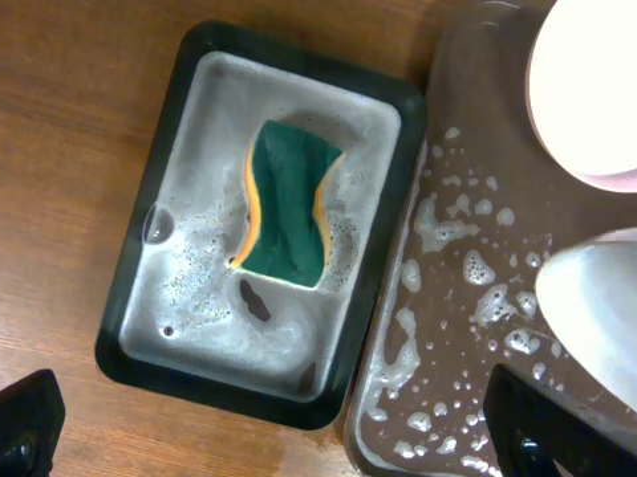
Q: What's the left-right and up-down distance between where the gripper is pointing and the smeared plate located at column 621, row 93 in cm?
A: 29.4 cm to the right, then 2.5 cm up
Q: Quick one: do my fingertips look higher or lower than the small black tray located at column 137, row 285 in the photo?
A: lower
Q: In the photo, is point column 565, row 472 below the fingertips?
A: yes
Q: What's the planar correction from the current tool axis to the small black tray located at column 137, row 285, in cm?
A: 11.0 cm to the left, then 11.0 cm down
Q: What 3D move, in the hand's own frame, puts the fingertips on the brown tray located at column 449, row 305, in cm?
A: 14.6 cm to the right, then 13.7 cm down, then 23.1 cm forward
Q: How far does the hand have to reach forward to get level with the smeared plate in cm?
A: 31.2 cm
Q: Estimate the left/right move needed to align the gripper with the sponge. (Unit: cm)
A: 1.0 cm to the right
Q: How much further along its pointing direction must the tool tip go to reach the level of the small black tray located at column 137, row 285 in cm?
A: 21.9 cm
